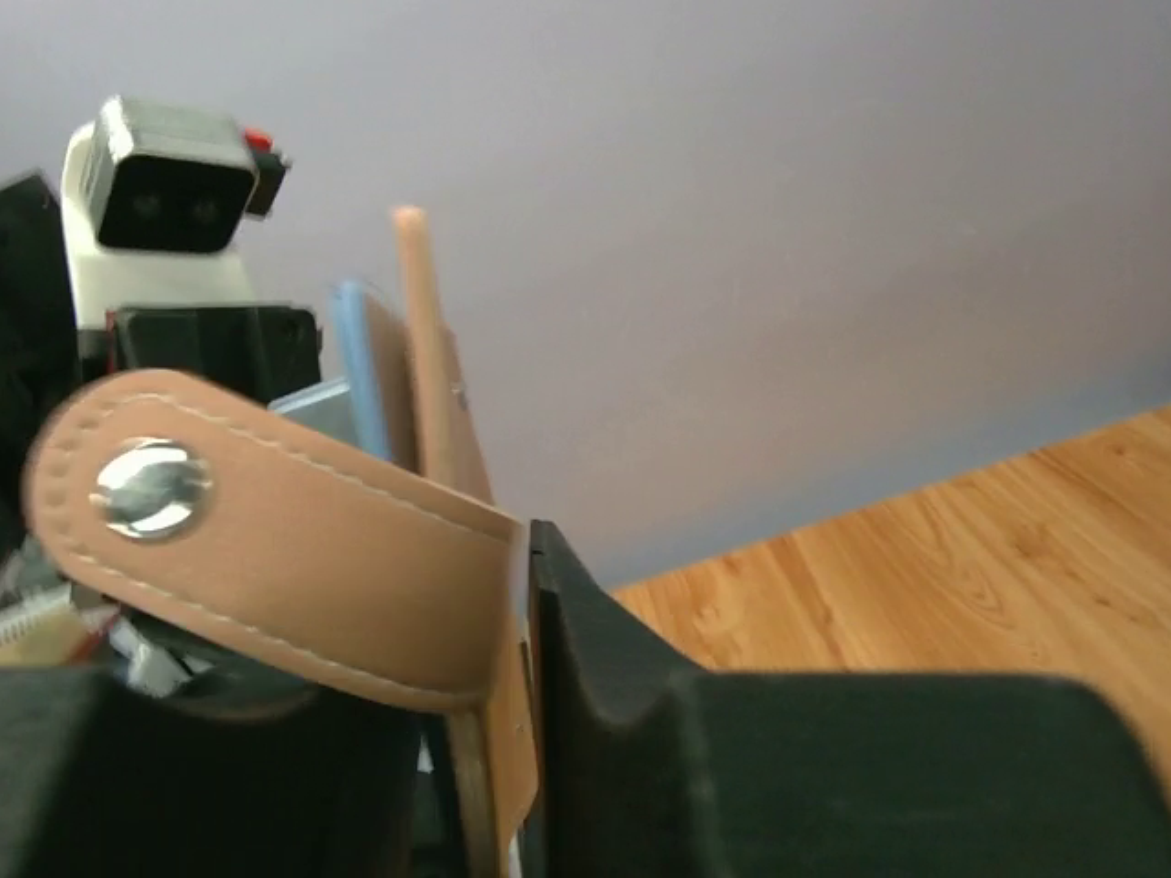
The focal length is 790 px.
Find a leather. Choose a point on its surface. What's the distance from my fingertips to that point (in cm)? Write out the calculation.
Where the fingertips would meet: at (484, 538), depth ~ 14.9 cm
Leather: at (332, 571), depth ~ 8.1 cm
Ahead = object depth - fingertip depth = 8.1 - 14.9 = -6.8 cm
Right of the fingertips ~ -1.3 cm
Down from the fingertips ~ -0.5 cm
Straight-line distance = sqrt(ahead**2 + right**2 + down**2) = sqrt((-6.8)**2 + (-1.3)**2 + (-0.5)**2) = 6.9 cm
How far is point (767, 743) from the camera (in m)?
0.032
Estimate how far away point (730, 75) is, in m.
0.578
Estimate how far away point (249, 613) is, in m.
0.079
